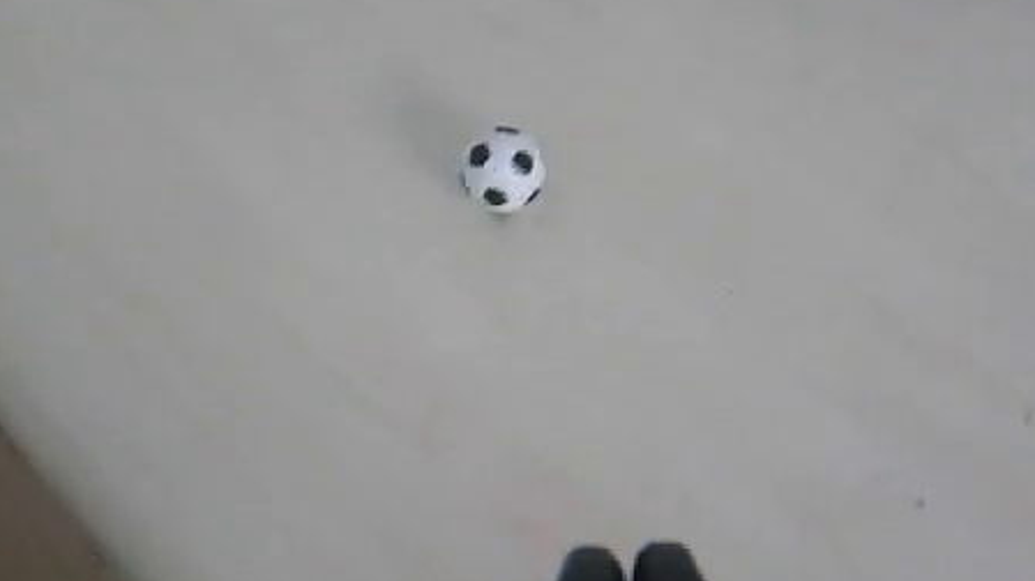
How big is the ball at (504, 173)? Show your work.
Actual size ≈ 3.4 cm
Edges: (485, 134), (522, 209)
Size in pixels = √((522 - 485)² + (209 - 134)²) = 84 px
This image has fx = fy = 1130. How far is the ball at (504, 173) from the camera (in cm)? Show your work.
Depth = focal length · actual size / size in pixels = 1130 · 3.4 / 84 = 45.7 cm
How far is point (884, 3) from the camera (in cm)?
51.7
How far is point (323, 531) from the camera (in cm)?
42.6
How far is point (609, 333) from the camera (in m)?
0.450
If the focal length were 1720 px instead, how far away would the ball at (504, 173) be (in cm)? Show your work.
Depth = focal length · actual size / size in pixels = 1720 · 3.4 / 84 = 69.6 cm
